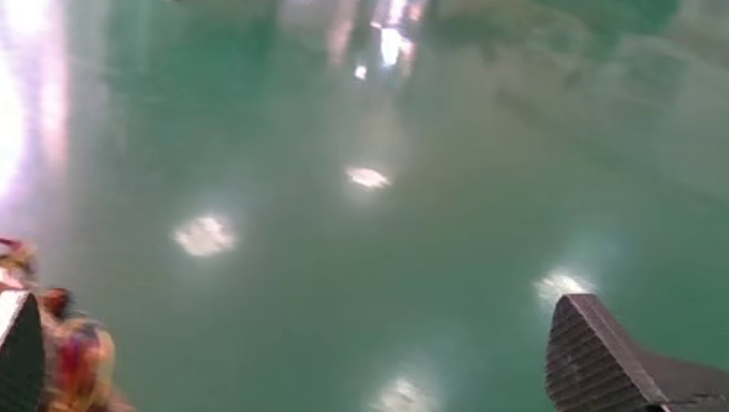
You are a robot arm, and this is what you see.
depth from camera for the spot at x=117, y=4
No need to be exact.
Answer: 321 centimetres.
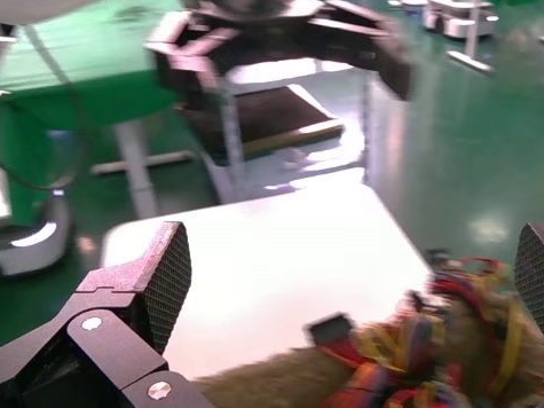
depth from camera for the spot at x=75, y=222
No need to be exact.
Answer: 233 centimetres.
